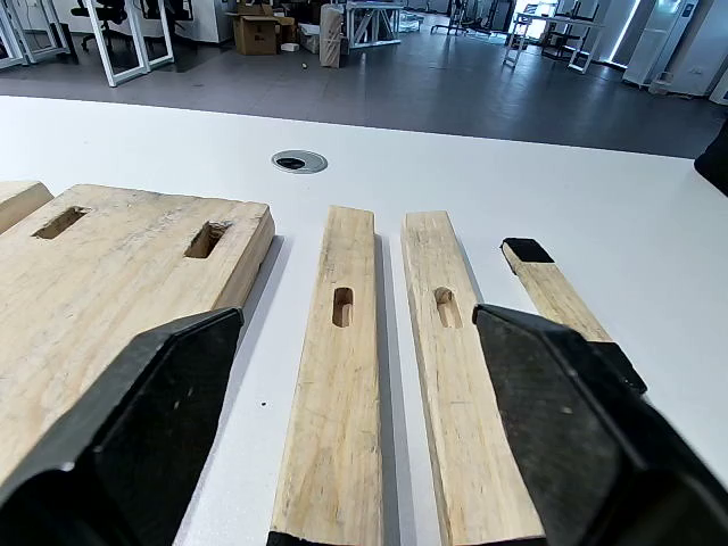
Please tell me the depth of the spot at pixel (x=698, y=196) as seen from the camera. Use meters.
0.41
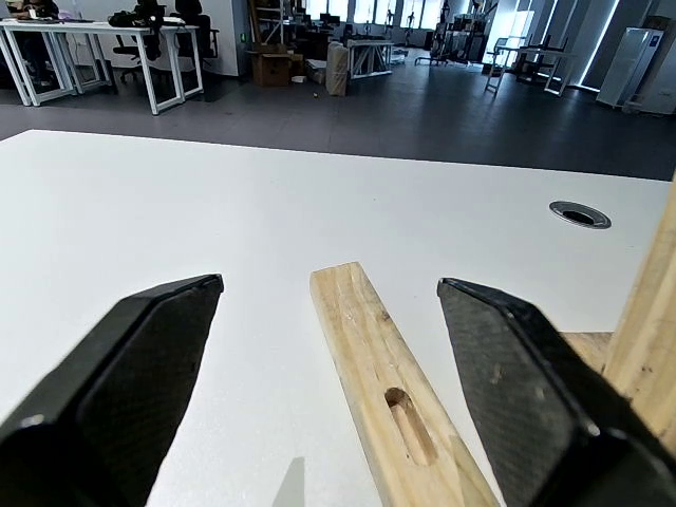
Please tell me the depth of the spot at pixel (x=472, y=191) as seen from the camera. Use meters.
0.37
